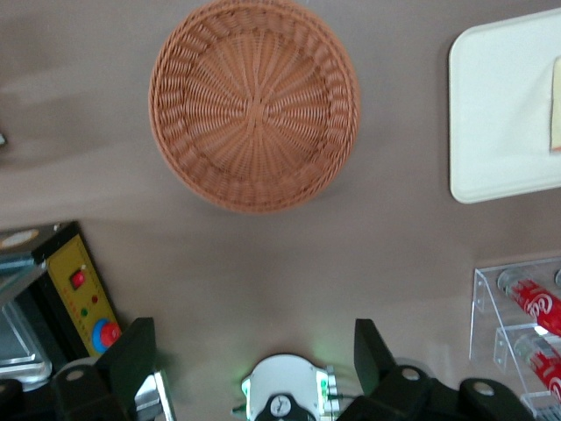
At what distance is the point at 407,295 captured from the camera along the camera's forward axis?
2.155 feet

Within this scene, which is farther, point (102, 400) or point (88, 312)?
point (88, 312)

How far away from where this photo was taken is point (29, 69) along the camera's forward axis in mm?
499

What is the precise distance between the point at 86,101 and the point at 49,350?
1.312 feet

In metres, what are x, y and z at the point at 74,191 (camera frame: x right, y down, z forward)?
(-0.353, -0.040, 0.573)

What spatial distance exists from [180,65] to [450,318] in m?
0.668

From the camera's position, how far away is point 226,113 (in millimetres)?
510

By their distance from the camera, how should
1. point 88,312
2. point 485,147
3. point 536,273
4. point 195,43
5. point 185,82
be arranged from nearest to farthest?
point 195,43
point 185,82
point 485,147
point 88,312
point 536,273

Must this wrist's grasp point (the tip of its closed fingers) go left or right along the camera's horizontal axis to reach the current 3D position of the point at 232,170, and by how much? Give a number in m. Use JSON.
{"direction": "left", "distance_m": 0.068}

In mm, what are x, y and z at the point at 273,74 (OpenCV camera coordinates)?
(-14, -203, 487)

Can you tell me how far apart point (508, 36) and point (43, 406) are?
0.628m

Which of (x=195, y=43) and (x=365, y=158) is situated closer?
(x=195, y=43)

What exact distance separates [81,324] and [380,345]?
58.9 centimetres

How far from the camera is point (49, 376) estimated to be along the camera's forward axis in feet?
1.897

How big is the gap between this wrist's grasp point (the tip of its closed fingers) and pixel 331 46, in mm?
387

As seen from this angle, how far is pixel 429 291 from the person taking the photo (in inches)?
25.72

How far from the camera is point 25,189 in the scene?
0.571 metres

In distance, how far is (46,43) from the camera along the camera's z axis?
0.486 meters

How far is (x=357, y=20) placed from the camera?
47.4 centimetres

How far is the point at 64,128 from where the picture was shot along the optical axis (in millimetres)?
532

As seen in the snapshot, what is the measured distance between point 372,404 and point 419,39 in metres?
0.528

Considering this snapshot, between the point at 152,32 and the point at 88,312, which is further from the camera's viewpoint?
the point at 88,312

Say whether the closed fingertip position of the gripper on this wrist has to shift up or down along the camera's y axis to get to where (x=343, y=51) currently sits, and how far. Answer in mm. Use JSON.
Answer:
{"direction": "up", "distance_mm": 263}

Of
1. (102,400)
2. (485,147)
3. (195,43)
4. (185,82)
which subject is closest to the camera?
(102,400)

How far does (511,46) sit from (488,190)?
0.220 metres

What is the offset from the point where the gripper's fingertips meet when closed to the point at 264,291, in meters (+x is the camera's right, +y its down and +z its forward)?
(-0.024, 0.094, 0.490)

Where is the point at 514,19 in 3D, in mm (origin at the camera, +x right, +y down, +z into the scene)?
(322, -272, 473)
